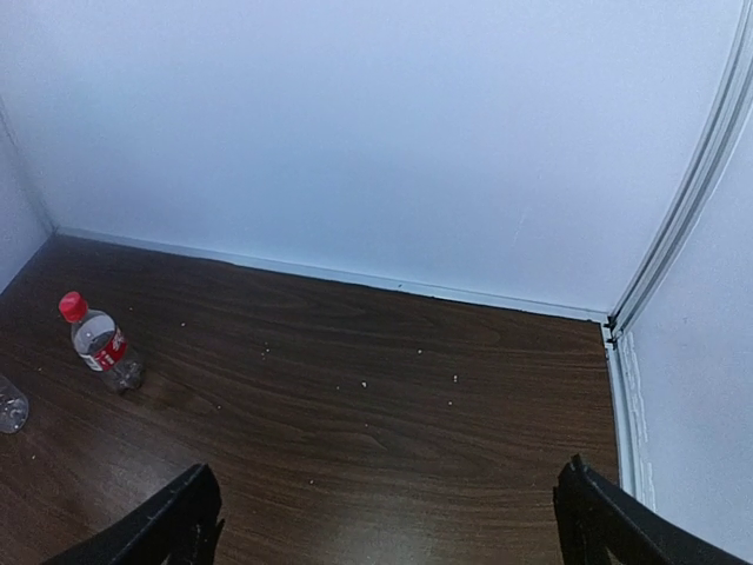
Operator: How far off is the red cap located at <74, 306> from the hand's fingertips?
Robot: around 16.6 in
Operator: Am I to the right of the small bottle located at <100, 341>, meaning I should slide left? (Y/N)
Robot: Y
Operator: Range to the small bottle located at <100, 341>?
Robot: around 14.9 in
